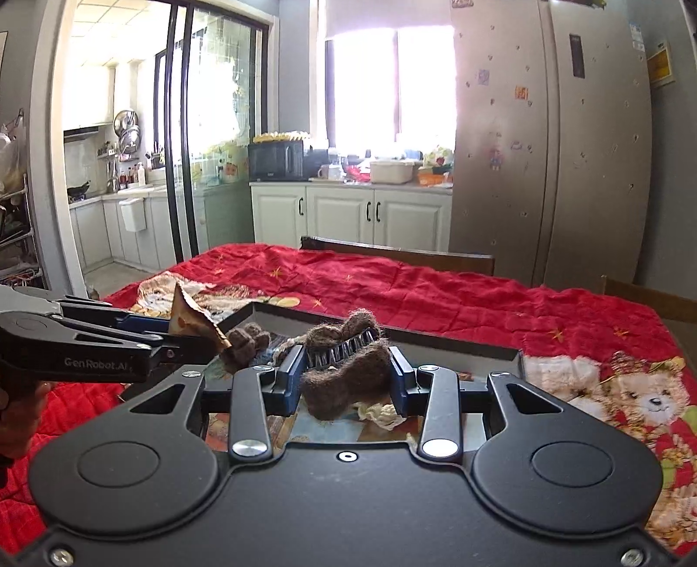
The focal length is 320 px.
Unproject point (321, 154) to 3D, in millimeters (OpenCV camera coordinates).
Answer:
(-167, -805, 2077)

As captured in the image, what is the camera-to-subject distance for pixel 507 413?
0.211 ft

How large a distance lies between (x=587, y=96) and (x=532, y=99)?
0.849 ft

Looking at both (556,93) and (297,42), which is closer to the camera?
(556,93)

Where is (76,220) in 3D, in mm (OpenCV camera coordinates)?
(-2911, -583, 2567)

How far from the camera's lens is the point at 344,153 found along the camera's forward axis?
2126 millimetres

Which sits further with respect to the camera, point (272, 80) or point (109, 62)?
point (109, 62)

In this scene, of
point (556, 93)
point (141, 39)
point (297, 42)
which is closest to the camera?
point (556, 93)

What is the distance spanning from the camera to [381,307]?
463mm

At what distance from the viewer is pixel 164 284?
1.761 ft

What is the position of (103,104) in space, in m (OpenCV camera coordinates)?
(-2.881, -2.009, 2.632)

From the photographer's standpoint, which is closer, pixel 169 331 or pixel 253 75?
pixel 169 331

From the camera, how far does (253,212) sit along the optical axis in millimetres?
2219

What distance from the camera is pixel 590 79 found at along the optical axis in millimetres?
847

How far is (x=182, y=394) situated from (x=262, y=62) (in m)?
2.670

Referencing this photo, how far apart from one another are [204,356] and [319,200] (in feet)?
6.011

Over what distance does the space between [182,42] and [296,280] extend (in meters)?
1.831

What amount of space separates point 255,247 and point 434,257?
392mm

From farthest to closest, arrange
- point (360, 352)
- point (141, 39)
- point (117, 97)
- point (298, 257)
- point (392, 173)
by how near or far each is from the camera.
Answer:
point (117, 97)
point (141, 39)
point (392, 173)
point (298, 257)
point (360, 352)

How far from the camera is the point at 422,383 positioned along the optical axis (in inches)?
3.90

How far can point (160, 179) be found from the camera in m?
2.995

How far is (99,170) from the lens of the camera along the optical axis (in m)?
2.976

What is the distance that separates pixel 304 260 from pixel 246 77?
212.5cm
